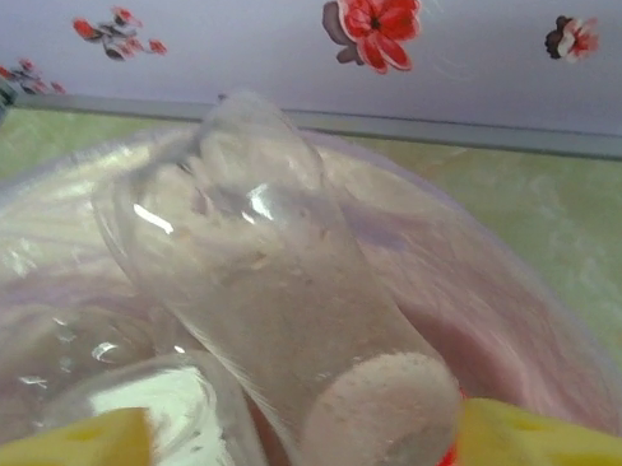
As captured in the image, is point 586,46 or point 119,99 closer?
point 586,46

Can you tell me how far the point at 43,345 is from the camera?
21.9 cm

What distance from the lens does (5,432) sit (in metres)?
0.21

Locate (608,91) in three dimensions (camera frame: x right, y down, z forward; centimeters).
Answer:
(24.9, -11.9, 42.0)

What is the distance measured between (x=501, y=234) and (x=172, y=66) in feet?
1.33

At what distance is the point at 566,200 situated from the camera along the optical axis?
1.419 ft

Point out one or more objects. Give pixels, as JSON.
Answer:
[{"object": "clear bottle", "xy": [279, 310]}]

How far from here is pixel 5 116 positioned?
0.70m

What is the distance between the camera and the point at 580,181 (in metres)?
0.44

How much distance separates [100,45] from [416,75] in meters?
0.37

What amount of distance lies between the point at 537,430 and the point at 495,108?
452 millimetres

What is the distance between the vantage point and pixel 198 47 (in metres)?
0.53

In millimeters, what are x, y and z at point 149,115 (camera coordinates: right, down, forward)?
(-206, -150, 625)

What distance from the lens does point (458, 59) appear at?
43.8 cm

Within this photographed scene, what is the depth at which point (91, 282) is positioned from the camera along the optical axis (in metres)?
0.22

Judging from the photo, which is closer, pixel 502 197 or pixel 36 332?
pixel 36 332

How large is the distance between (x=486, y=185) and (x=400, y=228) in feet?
1.12

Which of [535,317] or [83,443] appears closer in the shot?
[83,443]
